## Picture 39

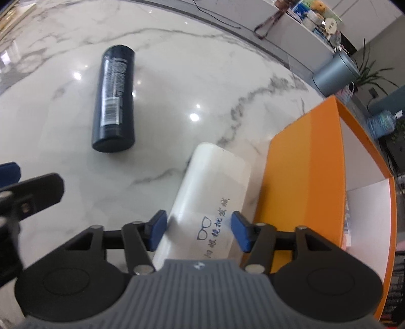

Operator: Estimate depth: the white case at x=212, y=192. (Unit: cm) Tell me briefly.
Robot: About 16.0 cm.
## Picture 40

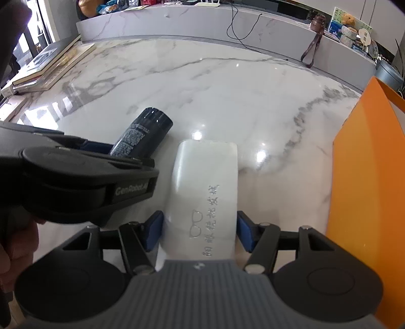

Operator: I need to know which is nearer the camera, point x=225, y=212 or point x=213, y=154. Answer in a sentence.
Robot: Point x=225, y=212 is closest.
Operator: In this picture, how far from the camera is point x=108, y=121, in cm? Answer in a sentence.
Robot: Point x=108, y=121 sits about 22.9 cm away.
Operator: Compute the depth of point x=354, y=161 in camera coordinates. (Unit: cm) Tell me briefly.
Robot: About 13.9 cm.
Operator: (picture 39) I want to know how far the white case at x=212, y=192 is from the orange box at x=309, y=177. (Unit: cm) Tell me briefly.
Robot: About 8.6 cm apart.
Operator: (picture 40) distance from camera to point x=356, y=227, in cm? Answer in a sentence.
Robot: The depth is 10.3 cm.
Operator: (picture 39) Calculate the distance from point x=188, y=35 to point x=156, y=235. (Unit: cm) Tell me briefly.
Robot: roughly 31.2 cm
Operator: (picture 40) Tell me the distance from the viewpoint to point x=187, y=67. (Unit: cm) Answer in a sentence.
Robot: I'd estimate 29.8 cm.
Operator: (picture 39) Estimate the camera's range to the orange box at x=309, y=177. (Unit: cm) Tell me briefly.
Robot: Around 14.5 cm.
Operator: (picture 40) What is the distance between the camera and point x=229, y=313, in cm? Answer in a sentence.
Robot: The depth is 4.0 cm.
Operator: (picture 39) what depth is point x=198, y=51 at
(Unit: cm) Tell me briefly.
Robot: Roughly 25.9 cm.
